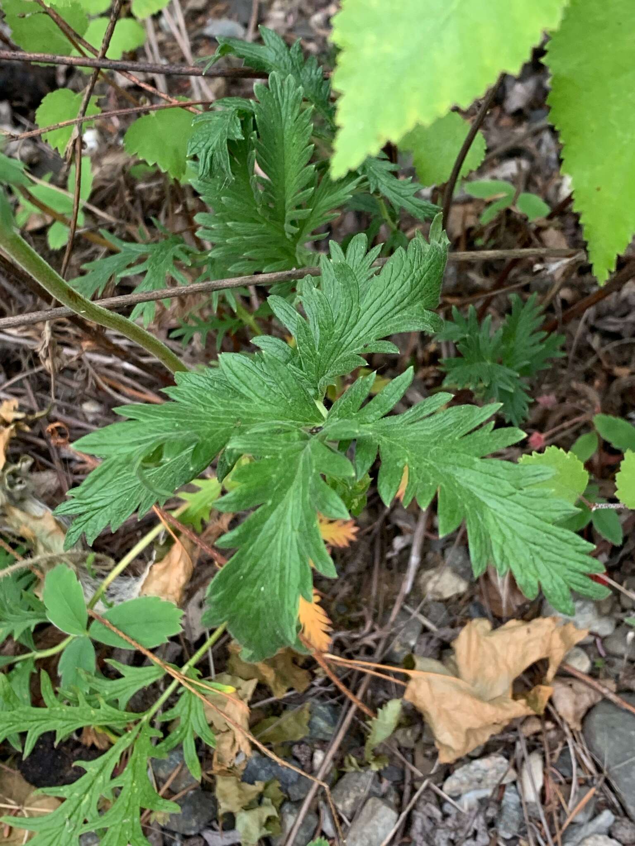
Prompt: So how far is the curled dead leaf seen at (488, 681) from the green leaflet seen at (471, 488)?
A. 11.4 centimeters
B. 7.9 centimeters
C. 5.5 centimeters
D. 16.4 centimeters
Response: A

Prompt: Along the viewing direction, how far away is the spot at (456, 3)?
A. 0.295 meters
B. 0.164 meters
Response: B

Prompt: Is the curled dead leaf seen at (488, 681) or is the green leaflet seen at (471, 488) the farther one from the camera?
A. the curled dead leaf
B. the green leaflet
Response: A

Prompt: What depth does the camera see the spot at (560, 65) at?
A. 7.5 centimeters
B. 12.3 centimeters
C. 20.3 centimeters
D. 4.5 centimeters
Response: C

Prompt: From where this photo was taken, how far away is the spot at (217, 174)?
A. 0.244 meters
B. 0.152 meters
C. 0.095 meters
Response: A

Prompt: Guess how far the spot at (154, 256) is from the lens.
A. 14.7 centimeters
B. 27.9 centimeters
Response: B

